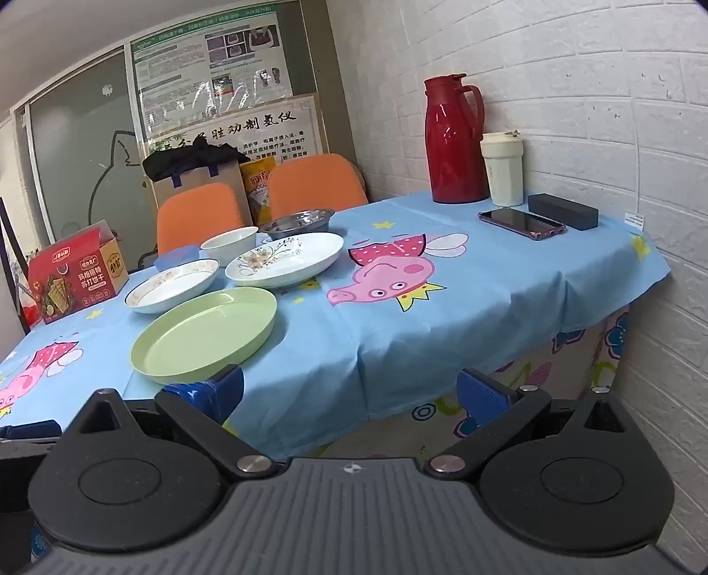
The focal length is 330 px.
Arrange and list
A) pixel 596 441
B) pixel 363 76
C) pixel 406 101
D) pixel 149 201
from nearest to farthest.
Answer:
pixel 596 441, pixel 406 101, pixel 363 76, pixel 149 201

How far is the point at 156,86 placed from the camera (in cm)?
121.9

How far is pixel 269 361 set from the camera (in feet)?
0.941

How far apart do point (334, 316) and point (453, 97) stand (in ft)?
1.876

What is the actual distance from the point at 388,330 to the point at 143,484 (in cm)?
26.3

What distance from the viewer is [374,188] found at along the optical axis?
1529 millimetres

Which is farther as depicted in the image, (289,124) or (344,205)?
(289,124)

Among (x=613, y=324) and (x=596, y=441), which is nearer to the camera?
(x=596, y=441)

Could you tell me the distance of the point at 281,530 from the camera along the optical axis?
39 millimetres

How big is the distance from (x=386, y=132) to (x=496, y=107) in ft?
2.162

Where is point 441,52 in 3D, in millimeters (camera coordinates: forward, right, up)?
(687, 230, 617)

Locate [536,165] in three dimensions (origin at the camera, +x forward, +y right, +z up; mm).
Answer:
(560, 367, 245)

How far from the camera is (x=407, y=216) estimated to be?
0.657m

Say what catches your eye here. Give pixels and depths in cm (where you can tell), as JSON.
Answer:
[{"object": "phone", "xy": [522, 224], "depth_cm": 48.1}, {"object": "black box", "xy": [563, 211], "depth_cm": 45.7}, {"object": "steel bowl", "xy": [298, 221]}, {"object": "red cracker box", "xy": [73, 277], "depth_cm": 51.6}, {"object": "white cup", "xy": [503, 168], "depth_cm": 57.2}, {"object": "white bowl", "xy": [230, 244]}]

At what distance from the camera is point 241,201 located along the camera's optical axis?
4.540ft

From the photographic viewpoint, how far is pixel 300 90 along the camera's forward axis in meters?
1.442

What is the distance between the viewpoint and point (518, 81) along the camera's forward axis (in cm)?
50.5
